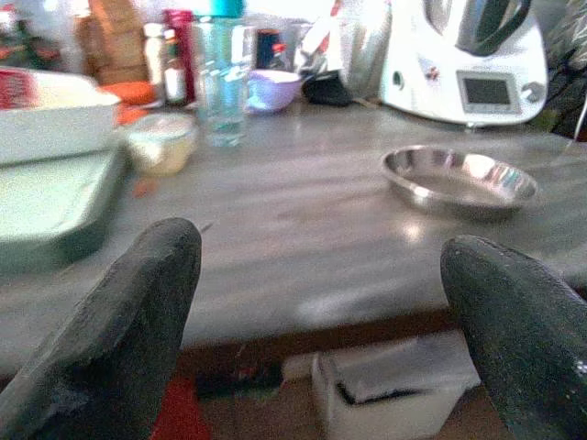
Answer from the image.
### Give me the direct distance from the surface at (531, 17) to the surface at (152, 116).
From the surface at (531, 17) to the surface at (152, 116) it is 0.741 metres.

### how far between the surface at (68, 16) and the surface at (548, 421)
In the real scene, the surface at (68, 16) and the surface at (548, 421) are separated by 0.802 metres, point to point.

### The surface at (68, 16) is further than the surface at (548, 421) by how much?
The offset in depth of the surface at (68, 16) relative to the surface at (548, 421) is 0.561 metres.

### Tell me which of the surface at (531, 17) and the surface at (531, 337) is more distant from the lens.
For the surface at (531, 17) versus the surface at (531, 337), the deeper object is the surface at (531, 17).

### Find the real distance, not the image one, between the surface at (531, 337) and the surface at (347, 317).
The straight-line distance between the surface at (531, 337) and the surface at (347, 317) is 0.179 metres.

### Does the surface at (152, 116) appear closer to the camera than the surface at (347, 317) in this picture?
No

